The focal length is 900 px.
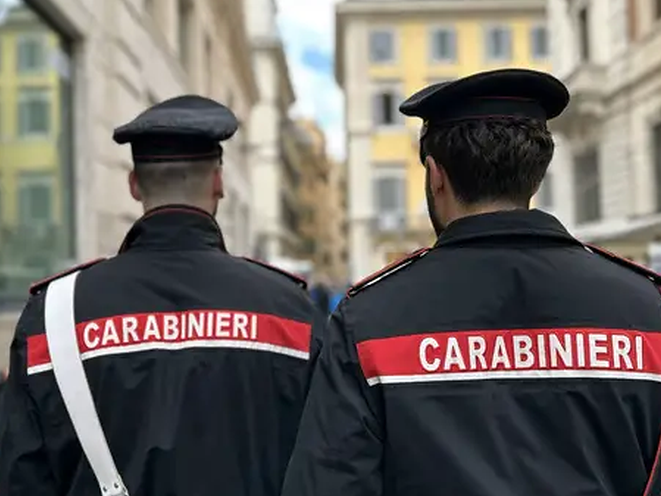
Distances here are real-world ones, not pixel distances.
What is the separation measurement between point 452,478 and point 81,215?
873 cm

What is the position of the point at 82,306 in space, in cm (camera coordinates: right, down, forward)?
(-61, 14, 219)

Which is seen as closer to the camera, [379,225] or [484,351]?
[484,351]

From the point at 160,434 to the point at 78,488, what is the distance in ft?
0.81

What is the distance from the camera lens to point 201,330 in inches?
86.8

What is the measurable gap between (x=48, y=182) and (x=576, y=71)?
17.6 m

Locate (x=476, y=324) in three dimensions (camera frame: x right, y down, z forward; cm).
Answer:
(28, 15, 173)

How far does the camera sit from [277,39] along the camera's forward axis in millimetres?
50281

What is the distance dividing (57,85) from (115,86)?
5.22ft

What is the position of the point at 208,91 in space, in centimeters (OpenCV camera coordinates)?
(-288, -370, 2116)

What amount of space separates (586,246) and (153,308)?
1.04 metres

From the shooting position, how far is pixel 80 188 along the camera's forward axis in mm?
9883

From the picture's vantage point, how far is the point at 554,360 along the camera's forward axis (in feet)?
5.59

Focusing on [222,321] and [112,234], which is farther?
[112,234]

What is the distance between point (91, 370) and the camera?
215cm

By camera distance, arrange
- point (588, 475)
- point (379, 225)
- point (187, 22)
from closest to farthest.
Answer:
point (588, 475)
point (187, 22)
point (379, 225)

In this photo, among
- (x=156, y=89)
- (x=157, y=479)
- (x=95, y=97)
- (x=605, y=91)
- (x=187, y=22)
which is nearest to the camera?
(x=157, y=479)

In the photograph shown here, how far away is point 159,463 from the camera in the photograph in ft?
6.96

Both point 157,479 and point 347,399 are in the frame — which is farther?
point 157,479

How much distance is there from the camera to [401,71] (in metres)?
48.1

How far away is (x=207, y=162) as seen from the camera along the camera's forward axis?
7.90 feet

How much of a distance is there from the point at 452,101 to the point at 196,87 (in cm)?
1761

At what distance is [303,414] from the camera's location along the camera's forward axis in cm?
184
